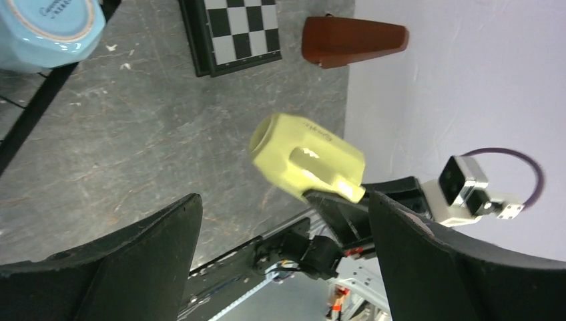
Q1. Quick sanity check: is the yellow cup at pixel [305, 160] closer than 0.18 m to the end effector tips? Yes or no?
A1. yes

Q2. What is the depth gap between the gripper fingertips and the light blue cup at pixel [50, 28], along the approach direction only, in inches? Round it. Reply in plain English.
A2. Along the gripper's pointing direction, the light blue cup at pixel [50, 28] lies ahead of the fingertips by 4 in.

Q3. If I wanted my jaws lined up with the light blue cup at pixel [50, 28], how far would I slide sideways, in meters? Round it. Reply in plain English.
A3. In the left-right direction, the light blue cup at pixel [50, 28] is displaced from the claw by 0.15 m to the left.

